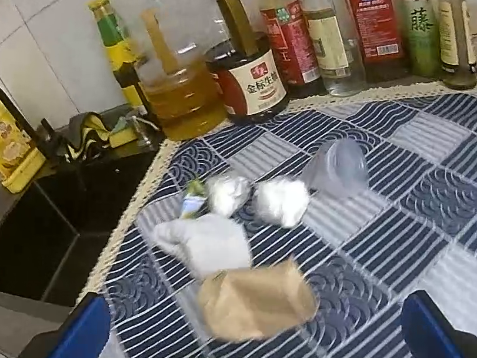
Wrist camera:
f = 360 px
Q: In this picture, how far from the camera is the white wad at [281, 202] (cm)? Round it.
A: 34cm.
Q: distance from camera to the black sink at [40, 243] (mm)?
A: 729mm.
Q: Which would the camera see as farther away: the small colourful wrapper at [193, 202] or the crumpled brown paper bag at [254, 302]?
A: The small colourful wrapper.
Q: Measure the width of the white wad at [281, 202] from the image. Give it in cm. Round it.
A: 5cm.
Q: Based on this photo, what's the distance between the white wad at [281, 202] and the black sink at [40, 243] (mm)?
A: 655mm.
